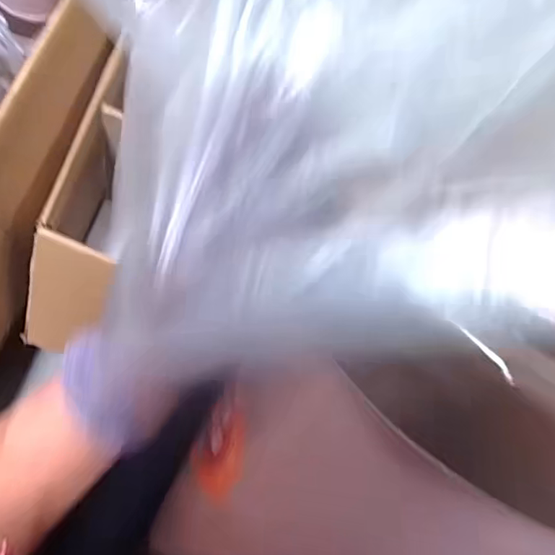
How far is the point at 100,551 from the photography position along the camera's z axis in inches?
13.20

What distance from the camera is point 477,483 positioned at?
168 mm

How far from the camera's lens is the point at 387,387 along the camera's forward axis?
0.175m

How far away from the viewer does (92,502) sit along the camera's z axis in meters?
0.336

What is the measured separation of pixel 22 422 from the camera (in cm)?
24.6

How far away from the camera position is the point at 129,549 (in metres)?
0.347

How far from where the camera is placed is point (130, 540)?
34.8 centimetres

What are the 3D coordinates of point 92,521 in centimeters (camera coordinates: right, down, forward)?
(-11.5, 14.9, 33.4)

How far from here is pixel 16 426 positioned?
0.807ft

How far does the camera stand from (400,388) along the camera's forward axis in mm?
173
